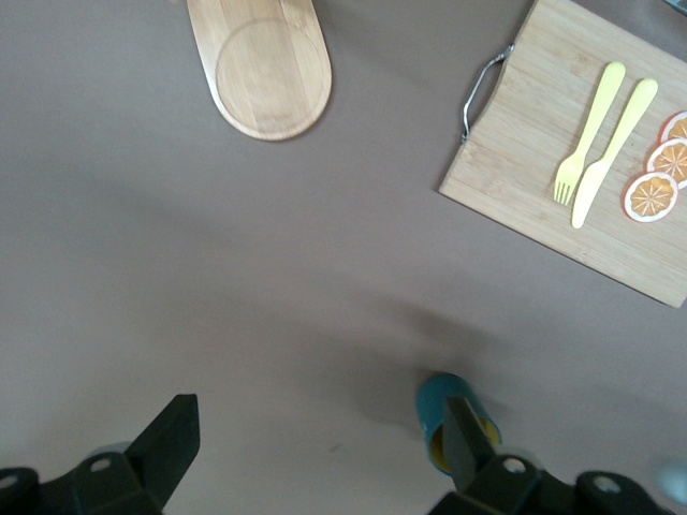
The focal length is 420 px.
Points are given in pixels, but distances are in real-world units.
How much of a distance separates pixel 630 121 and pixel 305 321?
0.440 metres

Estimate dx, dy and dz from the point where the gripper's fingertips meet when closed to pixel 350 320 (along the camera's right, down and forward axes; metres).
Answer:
(0.015, 0.011, 0.360)

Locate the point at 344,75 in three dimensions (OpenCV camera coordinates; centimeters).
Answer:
(-0.3, -21.2, 47.0)

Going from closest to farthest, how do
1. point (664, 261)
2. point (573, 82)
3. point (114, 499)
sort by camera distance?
1. point (114, 499)
2. point (573, 82)
3. point (664, 261)

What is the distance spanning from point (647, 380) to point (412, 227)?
37.2cm

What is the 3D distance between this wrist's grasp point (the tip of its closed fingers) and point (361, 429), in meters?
0.421

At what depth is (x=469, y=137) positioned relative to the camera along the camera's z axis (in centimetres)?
46.6

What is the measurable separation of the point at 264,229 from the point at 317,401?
0.235m

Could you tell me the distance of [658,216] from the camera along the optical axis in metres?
0.480

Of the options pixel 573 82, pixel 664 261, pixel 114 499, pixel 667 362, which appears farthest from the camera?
pixel 667 362

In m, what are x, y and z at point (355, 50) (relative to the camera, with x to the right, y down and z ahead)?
(0.010, -0.238, 0.465)

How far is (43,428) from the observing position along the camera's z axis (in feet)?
1.817

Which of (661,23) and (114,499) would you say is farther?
(661,23)

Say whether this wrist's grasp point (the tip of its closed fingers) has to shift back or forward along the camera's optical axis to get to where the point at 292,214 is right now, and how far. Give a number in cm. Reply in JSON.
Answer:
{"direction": "forward", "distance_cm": 33.5}

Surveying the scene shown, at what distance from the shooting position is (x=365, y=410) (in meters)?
0.547

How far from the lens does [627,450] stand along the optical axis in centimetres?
55.8

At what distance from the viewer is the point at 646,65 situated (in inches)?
17.76

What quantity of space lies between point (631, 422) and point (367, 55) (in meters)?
0.578

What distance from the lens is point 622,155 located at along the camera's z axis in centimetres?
46.9

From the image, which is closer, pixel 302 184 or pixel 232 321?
pixel 302 184

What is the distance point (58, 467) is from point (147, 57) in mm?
549

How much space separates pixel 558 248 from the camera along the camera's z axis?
1.615 ft

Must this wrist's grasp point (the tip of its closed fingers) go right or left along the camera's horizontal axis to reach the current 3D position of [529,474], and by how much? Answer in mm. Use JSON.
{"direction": "right", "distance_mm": 55}

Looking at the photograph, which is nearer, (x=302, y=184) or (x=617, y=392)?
(x=302, y=184)

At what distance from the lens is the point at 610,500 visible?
9.0 centimetres

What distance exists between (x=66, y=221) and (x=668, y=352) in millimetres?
775

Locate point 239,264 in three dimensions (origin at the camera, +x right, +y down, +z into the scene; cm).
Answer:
(-13.1, 0.3, 51.1)
